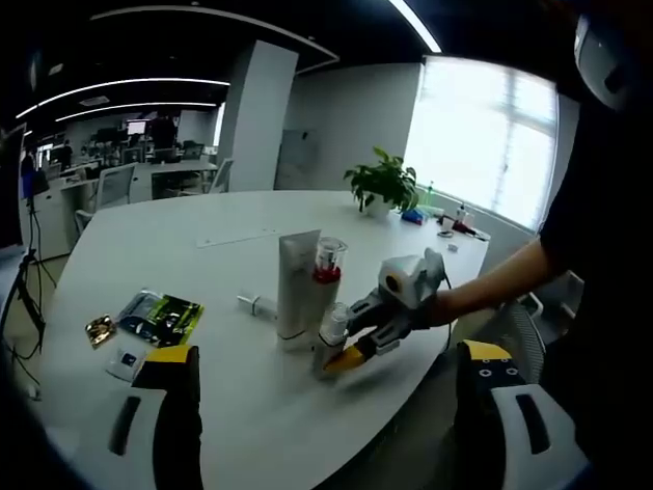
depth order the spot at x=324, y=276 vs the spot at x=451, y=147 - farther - The spot at x=451, y=147.
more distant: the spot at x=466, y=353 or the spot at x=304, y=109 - The spot at x=304, y=109.
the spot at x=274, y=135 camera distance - 2.84 metres.
